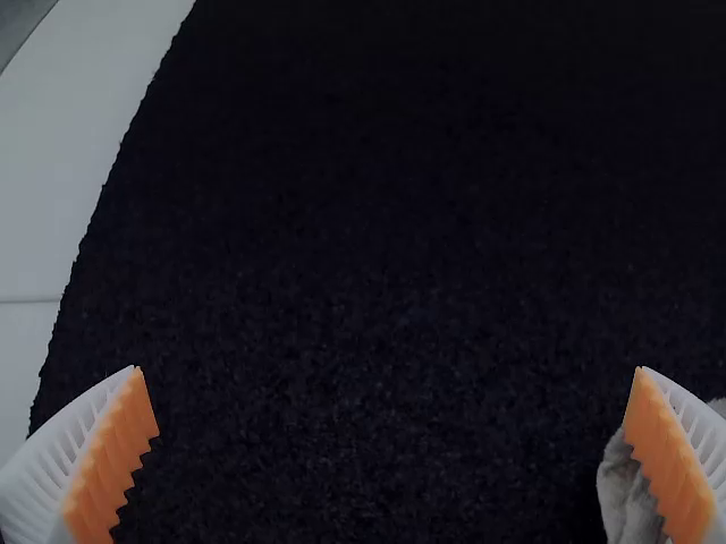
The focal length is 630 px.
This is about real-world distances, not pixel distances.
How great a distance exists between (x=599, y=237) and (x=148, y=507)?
22.6 centimetres

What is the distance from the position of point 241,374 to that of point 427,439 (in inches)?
3.03

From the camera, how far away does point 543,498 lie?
8.09 inches

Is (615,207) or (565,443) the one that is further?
(615,207)

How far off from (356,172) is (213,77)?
135 mm

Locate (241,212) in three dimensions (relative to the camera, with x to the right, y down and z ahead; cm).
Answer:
(-7.4, -3.4, 28.9)

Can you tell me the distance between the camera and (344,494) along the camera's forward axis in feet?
0.69

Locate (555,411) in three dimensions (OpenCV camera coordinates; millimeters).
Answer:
(60, 49, 225)

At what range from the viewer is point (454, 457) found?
8.53 inches

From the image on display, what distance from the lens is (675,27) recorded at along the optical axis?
1.304 ft

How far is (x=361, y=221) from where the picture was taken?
11.15 inches

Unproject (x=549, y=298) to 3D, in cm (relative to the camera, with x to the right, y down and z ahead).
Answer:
(6.4, 0.7, 25.6)

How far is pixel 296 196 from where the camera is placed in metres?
0.29

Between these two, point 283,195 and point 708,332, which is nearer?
point 708,332

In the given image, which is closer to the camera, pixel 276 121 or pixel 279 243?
pixel 279 243

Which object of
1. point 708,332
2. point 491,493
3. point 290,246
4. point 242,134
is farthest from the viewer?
point 242,134

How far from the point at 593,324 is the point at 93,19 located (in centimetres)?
49.8

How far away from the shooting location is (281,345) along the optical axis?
9.69 inches

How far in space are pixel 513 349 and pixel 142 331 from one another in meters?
0.16

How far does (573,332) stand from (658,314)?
0.138 feet

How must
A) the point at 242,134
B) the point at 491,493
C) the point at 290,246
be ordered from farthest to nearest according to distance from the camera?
the point at 242,134
the point at 290,246
the point at 491,493

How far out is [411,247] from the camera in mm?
274

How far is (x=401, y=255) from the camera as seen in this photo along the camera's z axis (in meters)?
0.27
